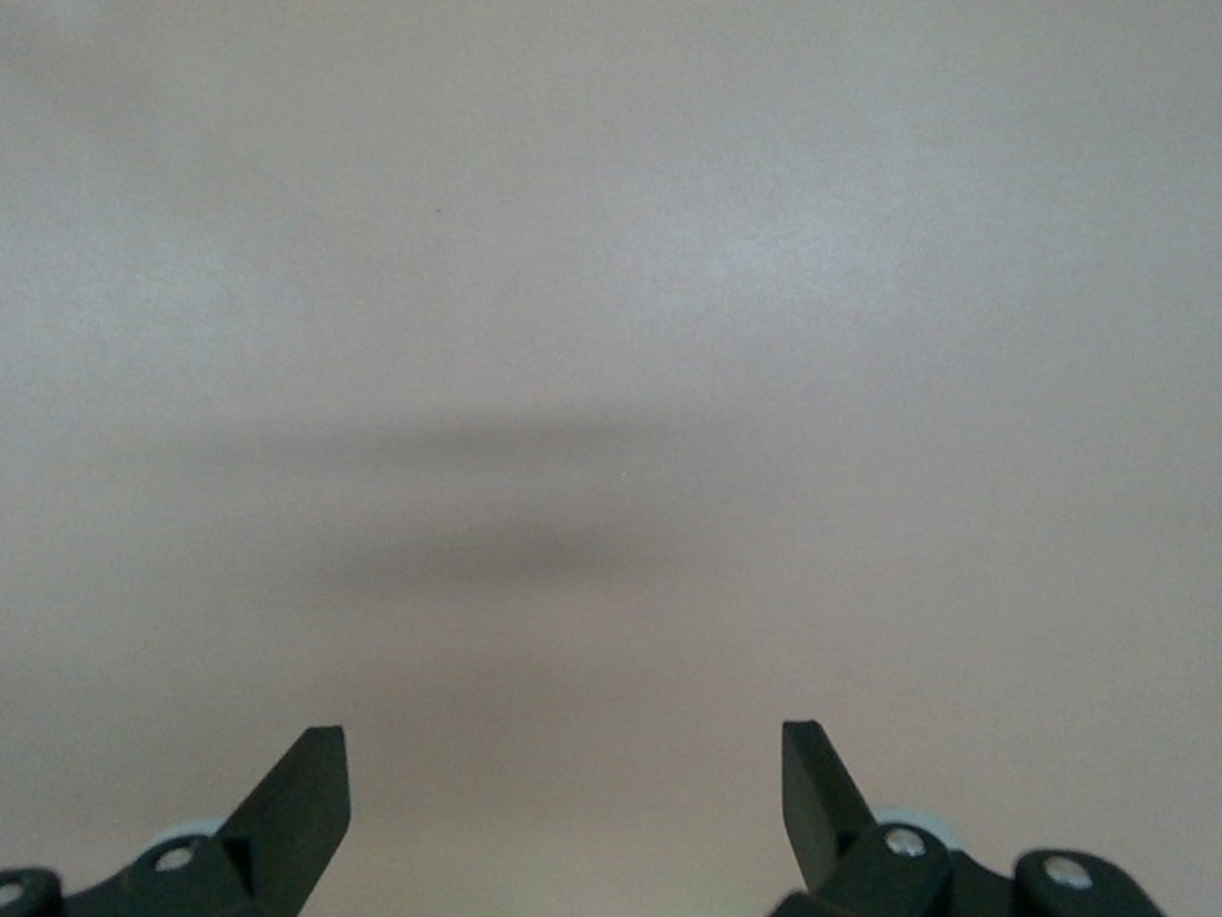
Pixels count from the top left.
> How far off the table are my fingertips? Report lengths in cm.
42.1
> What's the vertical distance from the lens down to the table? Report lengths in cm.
57.0
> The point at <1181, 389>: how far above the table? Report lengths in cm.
0.0
